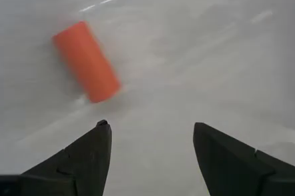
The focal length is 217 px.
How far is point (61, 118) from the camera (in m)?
0.193
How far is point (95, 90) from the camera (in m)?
0.171
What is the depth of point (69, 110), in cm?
19.4
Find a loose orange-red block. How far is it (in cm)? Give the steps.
Position in the image: (87, 61)
Opposite edges: (67, 29), (108, 98)
Size in pixels = √((108 − 67)² + (98 − 29)²) = 80 px
Physical size ≈ 6.1 cm
Depth = focal length × physical size / size in pixels = 217 × 6.1 / 80 = 16.5 cm
